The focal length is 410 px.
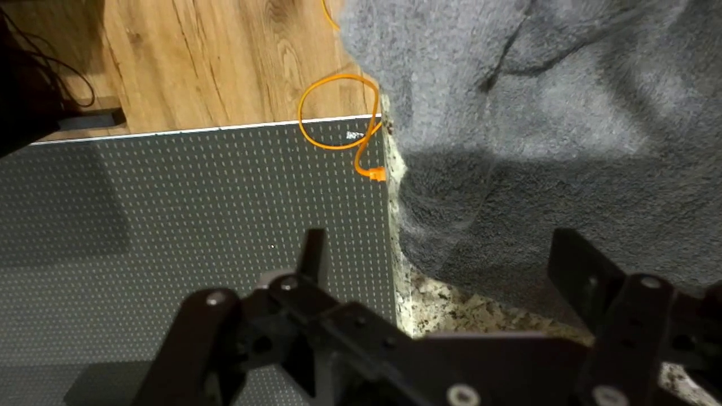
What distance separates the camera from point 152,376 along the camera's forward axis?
0.082m

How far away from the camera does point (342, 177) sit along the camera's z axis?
1.260 meters

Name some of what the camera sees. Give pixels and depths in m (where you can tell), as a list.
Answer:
- granite counter [451,310]: 0.356 m
- grey towel [542,113]: 0.251 m
- orange cord [344,79]

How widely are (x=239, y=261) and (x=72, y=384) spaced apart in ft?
3.274

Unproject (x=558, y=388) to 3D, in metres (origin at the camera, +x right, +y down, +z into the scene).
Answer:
(0.038, 0.036, 0.081)

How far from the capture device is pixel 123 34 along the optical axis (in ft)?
3.480

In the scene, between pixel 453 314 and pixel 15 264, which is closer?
pixel 453 314

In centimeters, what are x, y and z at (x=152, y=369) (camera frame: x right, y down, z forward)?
(-4.3, 3.3, 8.4)

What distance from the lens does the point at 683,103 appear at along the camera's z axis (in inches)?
9.18

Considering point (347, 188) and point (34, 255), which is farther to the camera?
point (34, 255)

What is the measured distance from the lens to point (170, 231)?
1.350m

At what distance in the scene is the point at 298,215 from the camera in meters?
1.325

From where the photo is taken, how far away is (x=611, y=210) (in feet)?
0.900

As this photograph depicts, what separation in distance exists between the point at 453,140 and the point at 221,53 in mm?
1055

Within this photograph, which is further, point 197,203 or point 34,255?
point 34,255

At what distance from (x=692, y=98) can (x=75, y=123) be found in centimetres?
135.4

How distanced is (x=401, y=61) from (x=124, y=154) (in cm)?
125.3

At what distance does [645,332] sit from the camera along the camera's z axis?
0.290 ft
